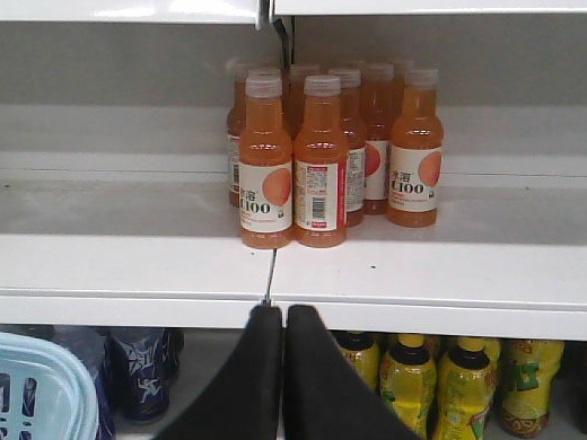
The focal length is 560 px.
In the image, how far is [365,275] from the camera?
1.994 ft

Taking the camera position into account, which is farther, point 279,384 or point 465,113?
point 465,113

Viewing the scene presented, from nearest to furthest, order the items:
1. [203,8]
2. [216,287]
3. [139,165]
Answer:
[203,8]
[216,287]
[139,165]

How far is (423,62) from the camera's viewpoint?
31.90 inches

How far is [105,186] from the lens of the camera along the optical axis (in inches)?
33.68

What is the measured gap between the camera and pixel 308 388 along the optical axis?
85 millimetres

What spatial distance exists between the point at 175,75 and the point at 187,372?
18.68 inches

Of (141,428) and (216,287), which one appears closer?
(216,287)

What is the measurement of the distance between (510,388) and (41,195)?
0.716 meters

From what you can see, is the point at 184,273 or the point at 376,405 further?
the point at 184,273

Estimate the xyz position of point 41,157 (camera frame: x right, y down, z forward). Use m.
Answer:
(-0.401, -0.100, 0.882)

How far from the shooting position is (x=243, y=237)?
2.228ft

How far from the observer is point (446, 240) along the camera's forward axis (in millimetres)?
686

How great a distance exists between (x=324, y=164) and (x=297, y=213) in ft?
0.244

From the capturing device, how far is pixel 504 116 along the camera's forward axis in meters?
0.829

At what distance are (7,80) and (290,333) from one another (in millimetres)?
889

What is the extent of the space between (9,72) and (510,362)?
831 millimetres

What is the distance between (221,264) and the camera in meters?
0.631

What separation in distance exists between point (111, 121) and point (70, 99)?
6.8cm

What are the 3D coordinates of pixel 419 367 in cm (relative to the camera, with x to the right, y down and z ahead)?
(14.9, 17.5, 67.2)

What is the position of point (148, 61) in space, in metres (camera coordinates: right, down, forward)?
(-0.216, -0.236, 0.822)

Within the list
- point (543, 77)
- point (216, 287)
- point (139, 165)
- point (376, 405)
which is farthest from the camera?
point (139, 165)

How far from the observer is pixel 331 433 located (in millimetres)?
72
